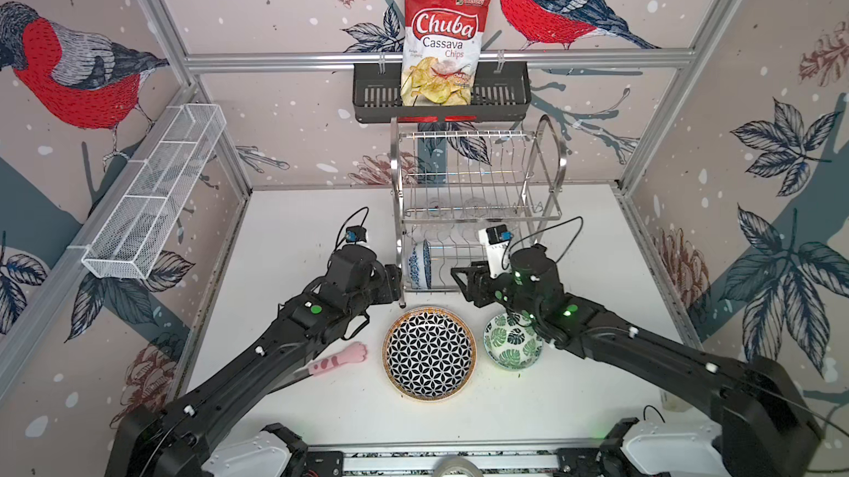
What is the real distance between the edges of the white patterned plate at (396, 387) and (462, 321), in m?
0.198
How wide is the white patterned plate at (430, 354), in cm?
19.9
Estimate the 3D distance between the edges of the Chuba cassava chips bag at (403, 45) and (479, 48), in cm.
16.5
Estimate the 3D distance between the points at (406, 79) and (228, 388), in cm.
71.0
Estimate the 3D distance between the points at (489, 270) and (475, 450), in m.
0.363
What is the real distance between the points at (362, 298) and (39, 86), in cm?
59.6
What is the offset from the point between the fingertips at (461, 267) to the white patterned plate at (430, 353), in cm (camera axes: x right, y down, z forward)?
-6.1, 19.5, 5.8
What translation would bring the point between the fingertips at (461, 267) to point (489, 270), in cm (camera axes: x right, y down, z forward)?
4.0, -0.7, -10.1
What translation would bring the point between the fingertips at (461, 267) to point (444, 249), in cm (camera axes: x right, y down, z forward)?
-1.9, -2.2, 20.1
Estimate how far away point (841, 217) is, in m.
0.629
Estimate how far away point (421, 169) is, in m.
1.246
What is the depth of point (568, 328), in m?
0.588
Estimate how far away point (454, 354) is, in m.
0.874
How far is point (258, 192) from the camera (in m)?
1.252
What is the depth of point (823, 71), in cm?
64.8
